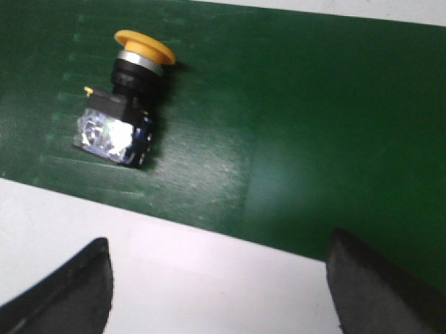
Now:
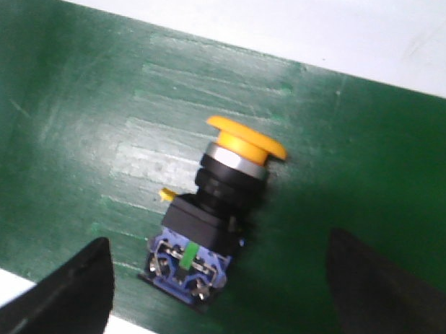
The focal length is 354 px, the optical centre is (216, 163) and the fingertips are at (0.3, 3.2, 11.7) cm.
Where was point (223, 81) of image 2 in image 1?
[134, 20]
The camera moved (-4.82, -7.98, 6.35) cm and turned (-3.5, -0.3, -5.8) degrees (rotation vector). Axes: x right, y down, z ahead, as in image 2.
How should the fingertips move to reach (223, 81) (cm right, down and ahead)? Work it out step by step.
In image 1: (134, 20)
Lens distortion: small
Without the rotation = (134, 20) rotated by (3.5, 0.3, 5.8) degrees = (150, -13)
Disparity in y = -13 - 81 = -94 px
Pixels from centre = -13 - 163 = -176 px
Depth = (focal length · move down - pixels from centre · move ahead) / disparity = (354 · (-7.98) - (-176) · 6.35) / (-94) = (-2824.92 - (-1117.6)) / (-94) = -1707.32 / (-94) = 18.2 cm
Right of the camera = (x - centre x) · depth / focal length = (223 - 216) · 18.2 / 354 = 0.4 cm
Down from the camera = (y - centre y) · depth / focal length = (81 - 163) · 18.2 / 354 = -4.2 cm
Offset = (right, down, depth) - fingertips = (0.4, -4.2, 18.2) - (0.3, 3.2, 11.7) = (0.1, -7.4, 6.5) cm
Between the fingers? no
